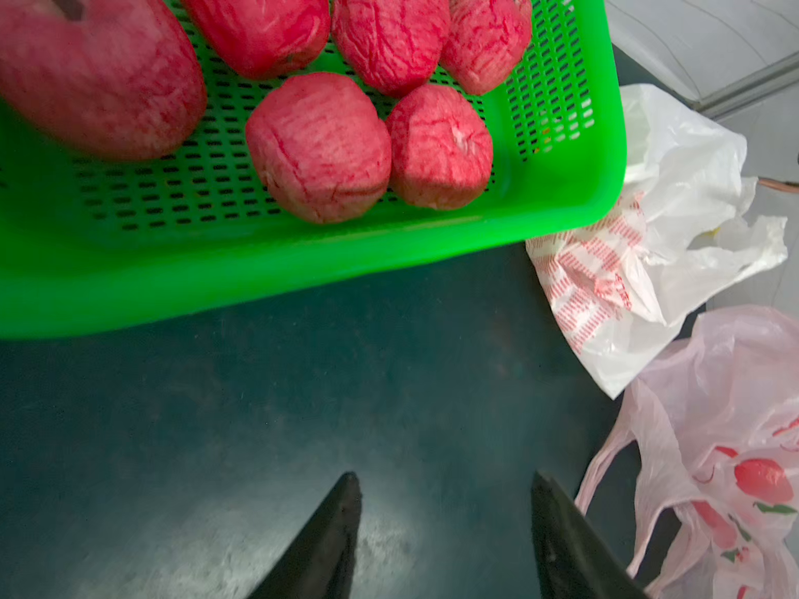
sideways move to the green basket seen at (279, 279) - 6 centimetres left
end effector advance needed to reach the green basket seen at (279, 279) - 6 centimetres
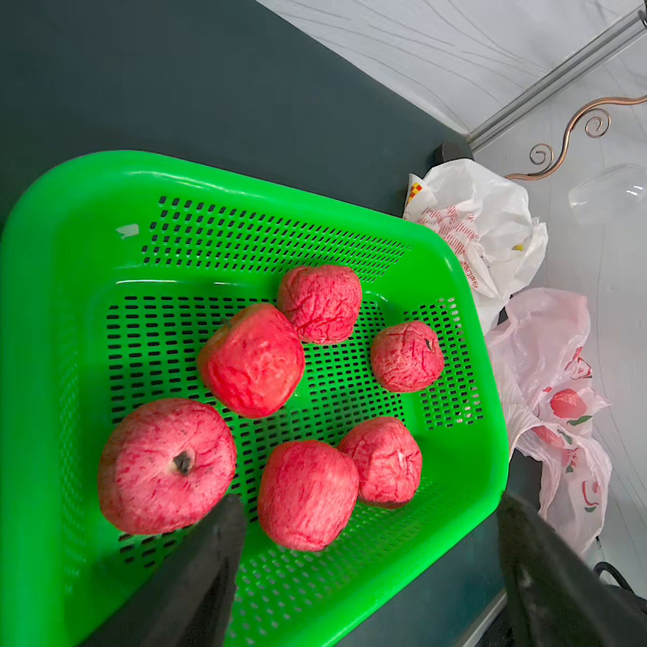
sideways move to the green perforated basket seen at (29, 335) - 14 centimetres left
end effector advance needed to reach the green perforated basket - 7 centimetres
